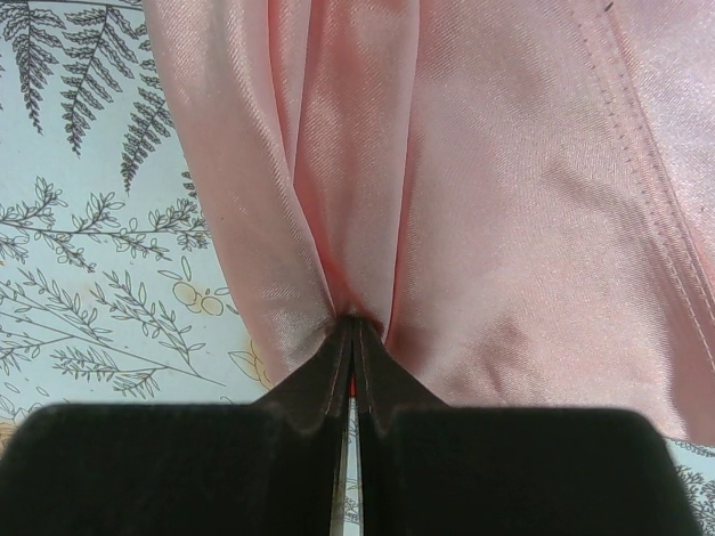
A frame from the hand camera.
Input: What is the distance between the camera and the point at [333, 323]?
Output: About 13.9 centimeters.
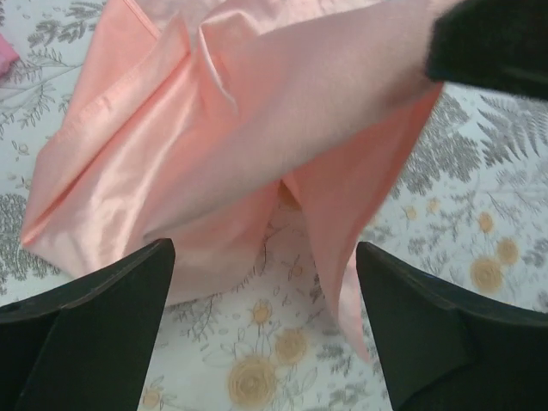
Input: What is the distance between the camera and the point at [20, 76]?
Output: About 26.7 centimeters.
